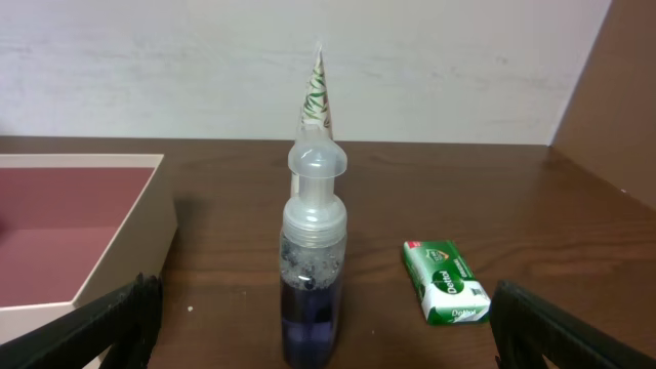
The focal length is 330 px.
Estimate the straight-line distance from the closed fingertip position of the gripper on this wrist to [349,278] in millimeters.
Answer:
244

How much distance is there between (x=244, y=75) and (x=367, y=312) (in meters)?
0.42

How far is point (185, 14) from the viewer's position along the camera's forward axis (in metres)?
0.49

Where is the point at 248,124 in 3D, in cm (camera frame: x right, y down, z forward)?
(-13.6, -10.4, 59.2)

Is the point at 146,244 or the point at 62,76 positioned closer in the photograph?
the point at 146,244

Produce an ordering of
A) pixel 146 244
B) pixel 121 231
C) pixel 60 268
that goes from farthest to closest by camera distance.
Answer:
pixel 60 268 > pixel 146 244 > pixel 121 231

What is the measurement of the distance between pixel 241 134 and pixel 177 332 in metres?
0.40

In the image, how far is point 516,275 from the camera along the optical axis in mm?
348

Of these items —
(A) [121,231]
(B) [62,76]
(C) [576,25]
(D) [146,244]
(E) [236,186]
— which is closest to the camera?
(A) [121,231]

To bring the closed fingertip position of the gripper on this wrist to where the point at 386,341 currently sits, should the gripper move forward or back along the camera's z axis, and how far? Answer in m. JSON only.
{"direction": "forward", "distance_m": 0.177}

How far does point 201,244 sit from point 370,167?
29.1cm

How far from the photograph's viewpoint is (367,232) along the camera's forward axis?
396 millimetres

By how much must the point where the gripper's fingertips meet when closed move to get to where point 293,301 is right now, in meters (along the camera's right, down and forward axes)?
(-0.019, 0.040, 0.114)

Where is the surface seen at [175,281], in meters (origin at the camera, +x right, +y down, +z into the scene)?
(-0.141, 0.093, 0.313)

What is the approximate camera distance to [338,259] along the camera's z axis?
20.4cm

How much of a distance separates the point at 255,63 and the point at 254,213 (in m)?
0.26

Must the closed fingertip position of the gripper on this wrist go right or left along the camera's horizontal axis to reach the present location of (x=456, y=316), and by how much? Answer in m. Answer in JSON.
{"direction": "right", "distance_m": 0.111}

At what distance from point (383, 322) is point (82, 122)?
1.907ft

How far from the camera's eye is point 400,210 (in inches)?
17.32

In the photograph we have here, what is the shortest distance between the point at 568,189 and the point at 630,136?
0.13m

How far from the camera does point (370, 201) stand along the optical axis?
0.46 metres

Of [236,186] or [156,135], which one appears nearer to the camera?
[236,186]

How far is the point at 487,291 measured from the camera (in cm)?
32.6

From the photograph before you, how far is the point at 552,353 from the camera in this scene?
0.07m

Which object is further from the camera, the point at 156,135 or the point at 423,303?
the point at 156,135

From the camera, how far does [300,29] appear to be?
0.52 m

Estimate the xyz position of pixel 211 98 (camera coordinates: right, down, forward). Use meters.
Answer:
(-0.192, -0.142, 0.561)
